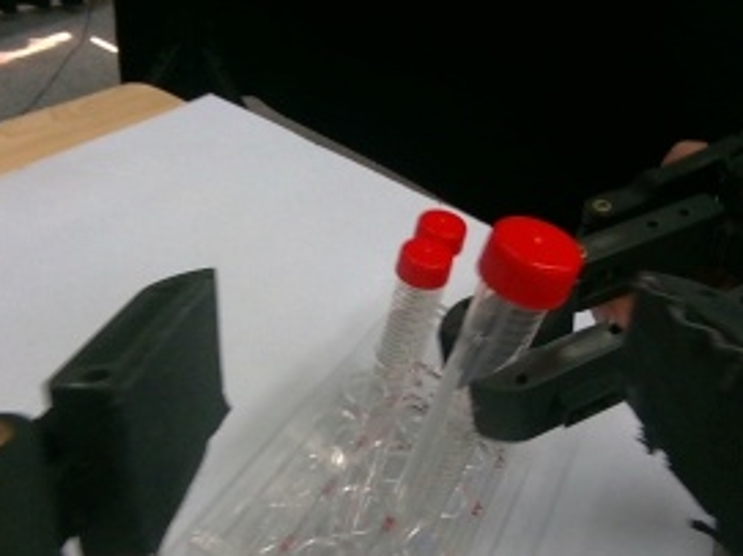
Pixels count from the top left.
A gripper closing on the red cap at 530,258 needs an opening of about 0.02 meters.
